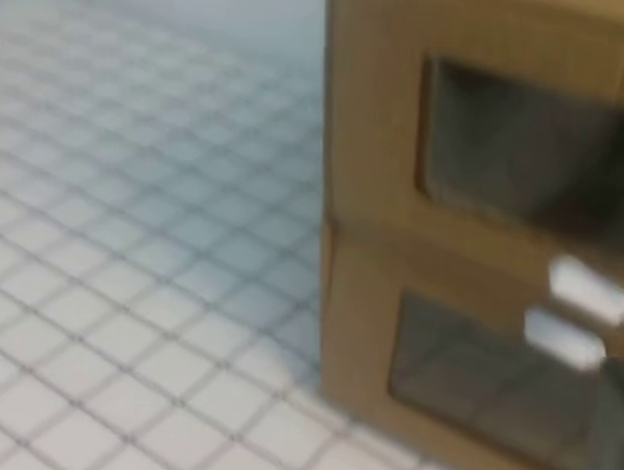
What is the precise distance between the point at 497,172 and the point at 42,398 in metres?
0.327

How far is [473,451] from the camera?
1.717 feet

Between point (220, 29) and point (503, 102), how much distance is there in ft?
2.138

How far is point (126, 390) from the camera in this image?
1.984 ft

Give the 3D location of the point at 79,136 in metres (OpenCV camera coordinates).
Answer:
(-0.209, -0.089, 0.875)

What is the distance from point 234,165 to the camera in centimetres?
82.7

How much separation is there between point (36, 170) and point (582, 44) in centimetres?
56.7

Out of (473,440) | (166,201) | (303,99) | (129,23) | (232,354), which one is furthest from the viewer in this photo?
(129,23)

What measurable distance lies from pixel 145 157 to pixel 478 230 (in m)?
0.455

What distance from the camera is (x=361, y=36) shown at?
0.434 meters

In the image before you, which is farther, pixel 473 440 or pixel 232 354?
pixel 232 354

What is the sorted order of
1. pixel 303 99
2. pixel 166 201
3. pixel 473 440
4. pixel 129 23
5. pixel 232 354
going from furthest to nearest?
pixel 129 23
pixel 303 99
pixel 166 201
pixel 232 354
pixel 473 440

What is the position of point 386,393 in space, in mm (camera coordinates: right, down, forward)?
(42, 89, 548)

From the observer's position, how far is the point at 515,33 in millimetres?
389

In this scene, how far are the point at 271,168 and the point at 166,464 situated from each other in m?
0.328

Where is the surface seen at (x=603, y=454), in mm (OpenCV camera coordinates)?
(33, 25, 111)

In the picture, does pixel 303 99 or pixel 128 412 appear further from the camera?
pixel 303 99

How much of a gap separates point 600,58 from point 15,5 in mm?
910

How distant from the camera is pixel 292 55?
0.972m

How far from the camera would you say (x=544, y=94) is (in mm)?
396

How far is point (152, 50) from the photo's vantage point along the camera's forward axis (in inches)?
40.19

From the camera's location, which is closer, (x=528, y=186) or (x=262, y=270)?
(x=528, y=186)

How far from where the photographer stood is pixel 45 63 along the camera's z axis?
100.3 centimetres
